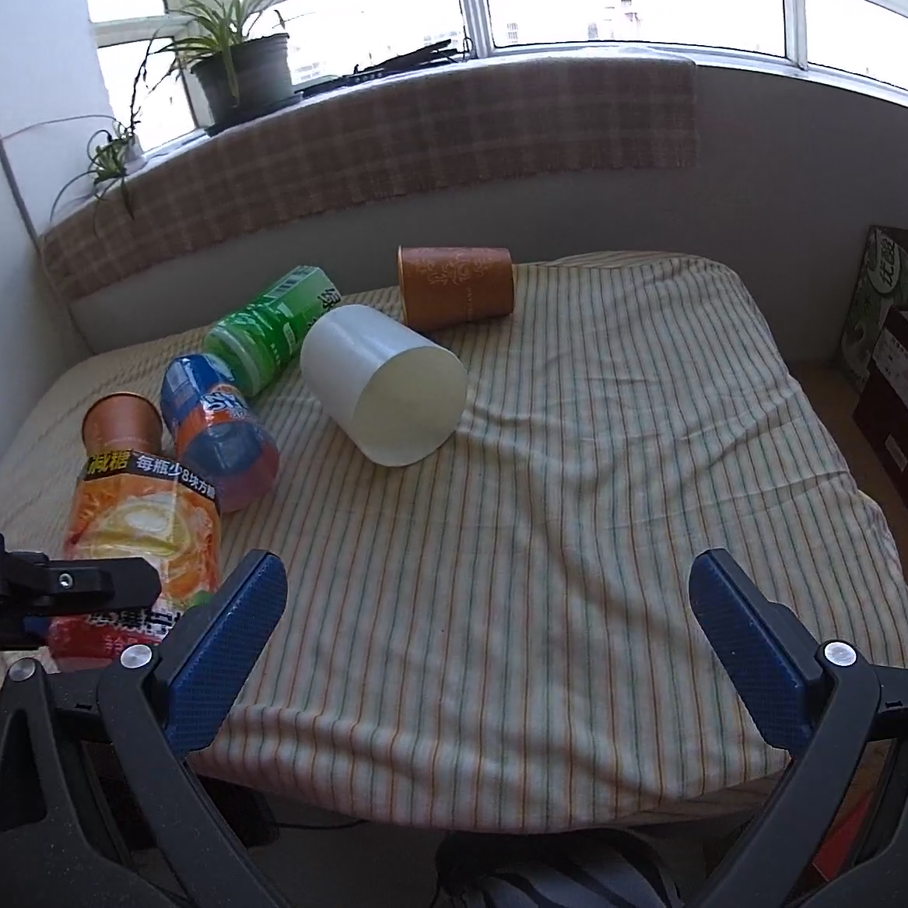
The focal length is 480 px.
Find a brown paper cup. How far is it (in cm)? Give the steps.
Location: (456, 286)
Edge pixels: (400, 290), (513, 290)
Size in pixels = 513 − 400 = 113 px
Physical size ≈ 8.3 cm
Depth = focal length × physical size ÷ size in pixels = 480 × 8.3 ÷ 113 = 35.3 cm
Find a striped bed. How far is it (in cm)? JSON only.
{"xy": [576, 520], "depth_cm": 22.5}
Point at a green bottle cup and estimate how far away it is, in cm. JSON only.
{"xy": [269, 329], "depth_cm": 33.2}
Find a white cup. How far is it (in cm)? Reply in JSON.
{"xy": [382, 383], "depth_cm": 23.7}
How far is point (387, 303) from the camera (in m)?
0.42
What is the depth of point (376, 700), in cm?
17.7
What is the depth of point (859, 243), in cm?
49.0
